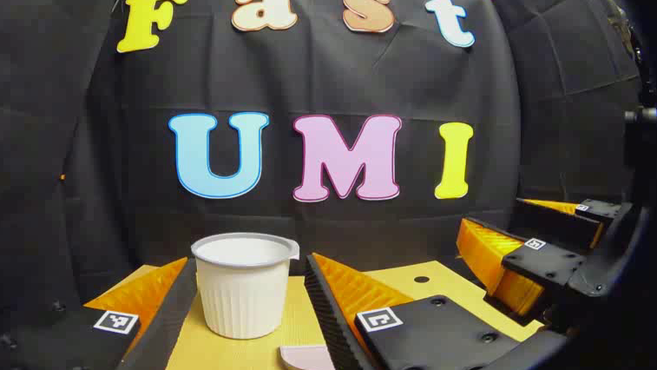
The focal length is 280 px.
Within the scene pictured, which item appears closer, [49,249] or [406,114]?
[49,249]

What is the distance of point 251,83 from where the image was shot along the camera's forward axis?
770mm

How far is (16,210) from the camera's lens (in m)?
0.33

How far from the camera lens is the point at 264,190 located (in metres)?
0.81

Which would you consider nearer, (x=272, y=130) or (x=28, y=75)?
(x=28, y=75)

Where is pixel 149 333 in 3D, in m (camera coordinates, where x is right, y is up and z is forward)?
(-0.051, -0.059, 0.065)

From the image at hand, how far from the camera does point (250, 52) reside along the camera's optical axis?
75.4cm

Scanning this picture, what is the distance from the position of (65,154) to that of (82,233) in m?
0.27

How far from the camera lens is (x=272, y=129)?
0.80 meters

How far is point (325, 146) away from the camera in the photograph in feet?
2.75

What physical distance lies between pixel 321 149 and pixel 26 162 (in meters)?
0.84

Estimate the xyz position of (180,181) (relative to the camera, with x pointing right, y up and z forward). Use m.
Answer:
(-0.431, 0.003, 0.735)

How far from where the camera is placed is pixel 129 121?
66.3 centimetres

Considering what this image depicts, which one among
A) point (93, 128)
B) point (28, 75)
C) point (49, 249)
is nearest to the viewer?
point (28, 75)

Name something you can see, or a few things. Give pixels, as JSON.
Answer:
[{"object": "pink dustpan", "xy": [309, 360]}]

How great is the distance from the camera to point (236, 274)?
17.43 inches

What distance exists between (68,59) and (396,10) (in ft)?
3.80

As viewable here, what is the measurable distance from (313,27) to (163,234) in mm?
911
